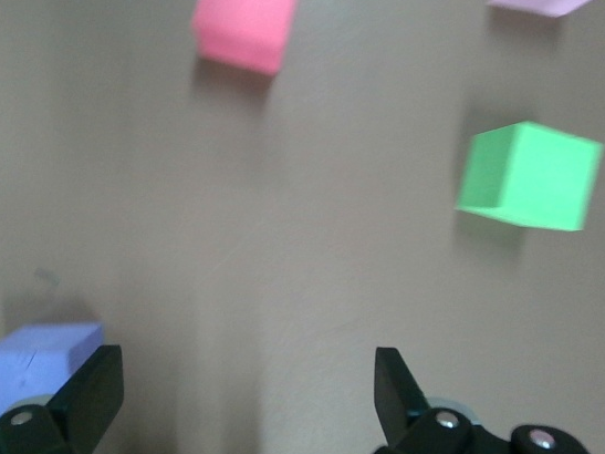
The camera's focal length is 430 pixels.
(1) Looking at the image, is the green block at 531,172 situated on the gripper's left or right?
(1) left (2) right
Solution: (2)
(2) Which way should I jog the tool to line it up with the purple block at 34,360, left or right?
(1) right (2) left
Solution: (2)
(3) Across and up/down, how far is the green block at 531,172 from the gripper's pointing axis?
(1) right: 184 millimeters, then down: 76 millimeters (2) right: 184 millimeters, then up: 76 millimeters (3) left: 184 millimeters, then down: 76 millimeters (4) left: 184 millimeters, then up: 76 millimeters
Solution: (2)
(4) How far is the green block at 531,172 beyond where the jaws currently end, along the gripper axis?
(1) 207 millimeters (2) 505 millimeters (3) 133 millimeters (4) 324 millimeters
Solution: (3)
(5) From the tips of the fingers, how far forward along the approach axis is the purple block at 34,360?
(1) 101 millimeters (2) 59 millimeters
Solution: (1)
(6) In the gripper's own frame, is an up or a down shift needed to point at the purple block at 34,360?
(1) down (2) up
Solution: (1)
